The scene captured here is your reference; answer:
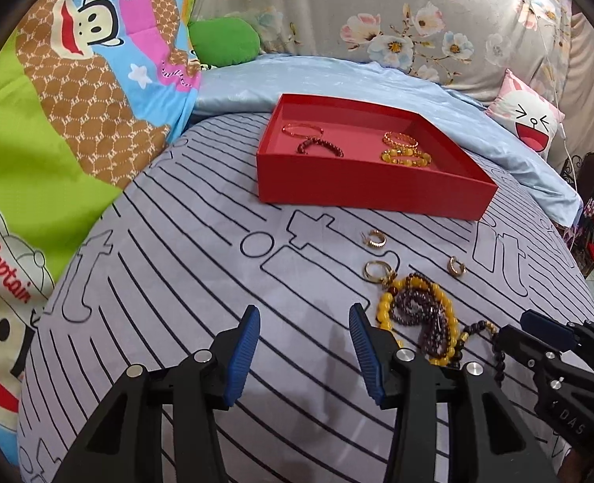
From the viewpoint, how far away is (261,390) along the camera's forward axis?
0.110 meters

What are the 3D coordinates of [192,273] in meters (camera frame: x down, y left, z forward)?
(0.022, 0.073, 0.158)

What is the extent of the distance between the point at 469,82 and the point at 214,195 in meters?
1.328

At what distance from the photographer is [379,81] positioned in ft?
2.181

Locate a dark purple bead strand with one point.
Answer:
(421, 313)

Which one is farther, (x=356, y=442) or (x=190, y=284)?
(x=190, y=284)

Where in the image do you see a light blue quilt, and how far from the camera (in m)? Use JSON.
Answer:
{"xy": [382, 89], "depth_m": 0.528}

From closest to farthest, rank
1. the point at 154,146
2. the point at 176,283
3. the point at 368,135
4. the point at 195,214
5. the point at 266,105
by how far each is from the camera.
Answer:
1. the point at 176,283
2. the point at 195,214
3. the point at 154,146
4. the point at 368,135
5. the point at 266,105

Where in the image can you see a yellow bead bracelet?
[386,309]

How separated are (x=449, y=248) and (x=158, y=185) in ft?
0.979

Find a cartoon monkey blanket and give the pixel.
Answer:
(87, 109)

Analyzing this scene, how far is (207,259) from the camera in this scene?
0.167 metres

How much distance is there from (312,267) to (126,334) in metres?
0.138

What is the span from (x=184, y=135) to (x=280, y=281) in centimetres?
30.4

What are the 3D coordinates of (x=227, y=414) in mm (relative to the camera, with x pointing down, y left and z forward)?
(90, 37, 99)

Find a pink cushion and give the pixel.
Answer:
(527,113)

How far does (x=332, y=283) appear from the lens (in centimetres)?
16.0

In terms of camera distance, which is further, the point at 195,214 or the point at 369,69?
the point at 369,69

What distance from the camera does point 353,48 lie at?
831mm

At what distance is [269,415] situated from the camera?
10.1 cm

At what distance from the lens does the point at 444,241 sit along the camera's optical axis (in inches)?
7.60

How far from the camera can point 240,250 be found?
0.175 metres

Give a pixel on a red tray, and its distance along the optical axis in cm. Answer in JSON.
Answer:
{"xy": [362, 187], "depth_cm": 19.5}
